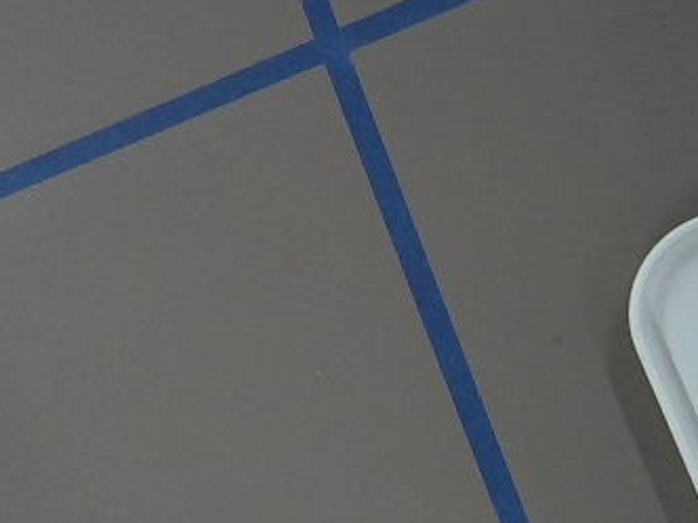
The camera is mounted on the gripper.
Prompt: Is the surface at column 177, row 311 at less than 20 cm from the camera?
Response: nope

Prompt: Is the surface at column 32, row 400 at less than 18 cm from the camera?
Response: nope

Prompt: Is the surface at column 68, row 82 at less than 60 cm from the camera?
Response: yep

